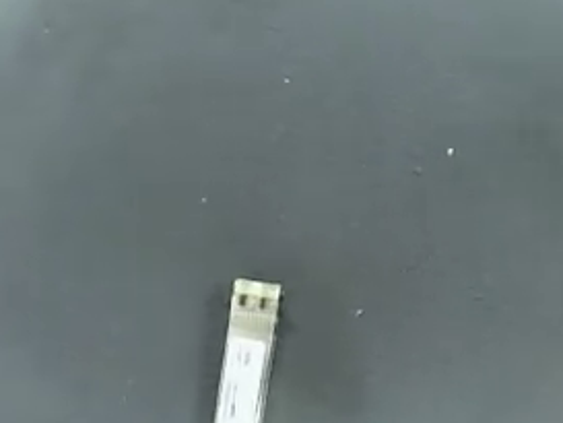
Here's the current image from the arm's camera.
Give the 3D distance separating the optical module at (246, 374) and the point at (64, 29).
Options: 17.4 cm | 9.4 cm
17.4 cm

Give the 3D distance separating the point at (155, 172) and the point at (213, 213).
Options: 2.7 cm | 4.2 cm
2.7 cm

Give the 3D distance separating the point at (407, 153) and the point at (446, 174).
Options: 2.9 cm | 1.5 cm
1.5 cm

